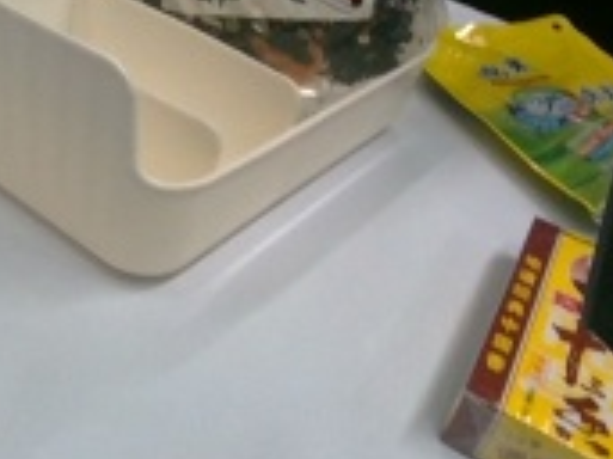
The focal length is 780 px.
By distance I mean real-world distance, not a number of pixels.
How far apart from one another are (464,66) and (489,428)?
272 millimetres

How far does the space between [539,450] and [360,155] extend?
183 mm

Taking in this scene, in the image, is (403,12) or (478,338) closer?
(478,338)

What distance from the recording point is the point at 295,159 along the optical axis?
1.064ft

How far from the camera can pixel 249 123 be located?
1.057 ft

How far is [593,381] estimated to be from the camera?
27.9 cm

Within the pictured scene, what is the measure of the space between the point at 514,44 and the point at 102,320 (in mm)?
369

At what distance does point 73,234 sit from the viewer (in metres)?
0.287

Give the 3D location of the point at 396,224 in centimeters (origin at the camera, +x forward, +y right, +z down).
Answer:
(36.5, 3.8, -0.3)

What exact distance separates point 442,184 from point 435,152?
0.031m

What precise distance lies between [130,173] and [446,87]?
0.260 m

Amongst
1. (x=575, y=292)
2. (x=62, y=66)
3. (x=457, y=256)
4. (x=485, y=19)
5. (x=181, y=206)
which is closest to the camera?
(x=62, y=66)

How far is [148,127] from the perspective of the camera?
0.908 ft

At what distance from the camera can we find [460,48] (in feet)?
1.655

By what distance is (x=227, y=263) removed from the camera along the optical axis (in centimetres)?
31.2

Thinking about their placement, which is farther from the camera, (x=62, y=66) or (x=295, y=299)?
(x=295, y=299)

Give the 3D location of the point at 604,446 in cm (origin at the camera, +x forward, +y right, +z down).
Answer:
(25.8, 8.4, 6.2)

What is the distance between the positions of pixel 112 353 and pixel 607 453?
0.497 feet

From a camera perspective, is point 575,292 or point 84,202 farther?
point 575,292

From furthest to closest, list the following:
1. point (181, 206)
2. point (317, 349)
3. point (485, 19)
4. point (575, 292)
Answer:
point (485, 19)
point (575, 292)
point (317, 349)
point (181, 206)

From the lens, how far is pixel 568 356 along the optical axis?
0.936ft

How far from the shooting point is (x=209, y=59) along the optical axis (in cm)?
32.2

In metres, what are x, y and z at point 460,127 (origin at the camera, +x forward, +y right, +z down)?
(0.459, 0.083, -0.058)
